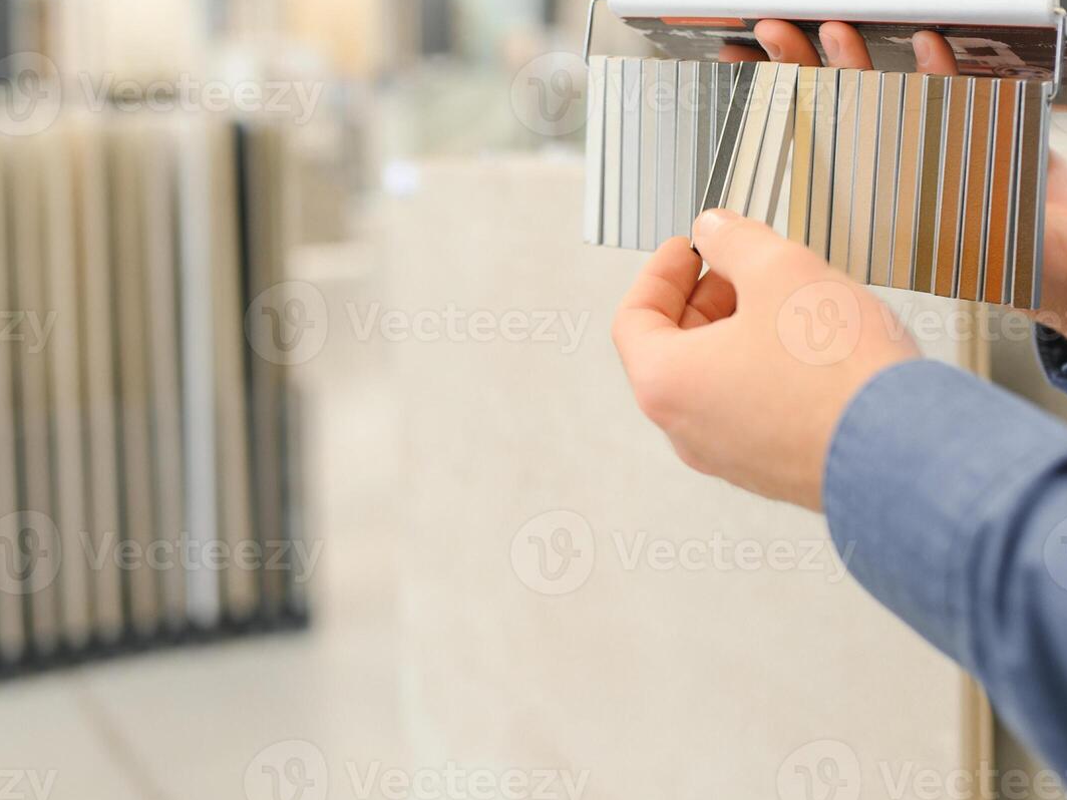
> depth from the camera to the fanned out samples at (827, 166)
877 mm.
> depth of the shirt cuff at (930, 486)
662 mm.
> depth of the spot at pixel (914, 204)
861 mm.
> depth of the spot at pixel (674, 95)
909 mm.
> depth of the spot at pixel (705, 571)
1239 mm.
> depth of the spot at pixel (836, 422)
698 mm.
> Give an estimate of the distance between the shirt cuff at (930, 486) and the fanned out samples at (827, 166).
255 mm.
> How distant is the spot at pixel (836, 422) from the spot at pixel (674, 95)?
266 mm.
